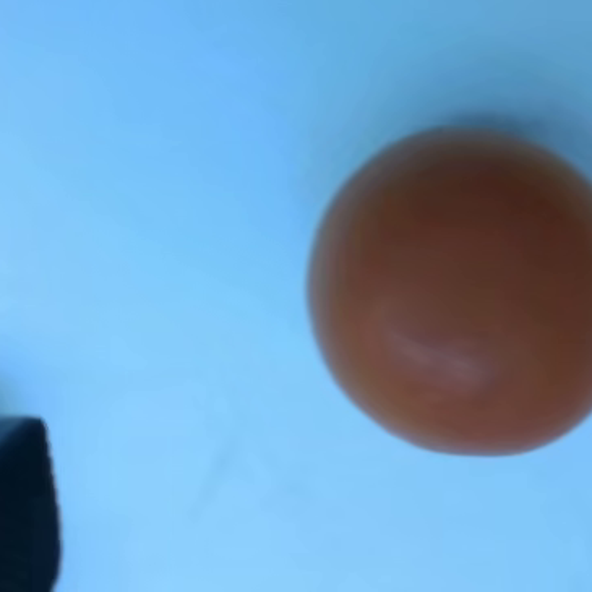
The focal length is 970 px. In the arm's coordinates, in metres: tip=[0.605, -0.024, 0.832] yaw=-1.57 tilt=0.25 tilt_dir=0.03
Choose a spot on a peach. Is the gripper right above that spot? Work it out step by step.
Peach: at (474, 287)
Where the gripper would land: (416, 333)
Error right in the picture: about 0.010 m
Error up in the picture: about 0.008 m
Picture right, in the arm's axes = (cos(yaw), sin(yaw)) = (cos(-1.57), sin(-1.57)) = (0.001, -1.000)
Picture up, in the arm's axes = (-sin(yaw), cos(yaw)) = (1.000, 0.001)
Move = error right * picture right + error up * picture up = 0.010 * (0.001, -1.000) + 0.008 * (1.000, 0.001) = (0.008, -0.010) m
Target = tip + move = (0.605, -0.024) + (0.008, -0.010) = (0.613, -0.034) m
Distance to move = sqrt(0.008^2 + (-0.010)^2) = 0.013 m
Lined up (within 0.02 m)? 0.013 < 0.02, so yes
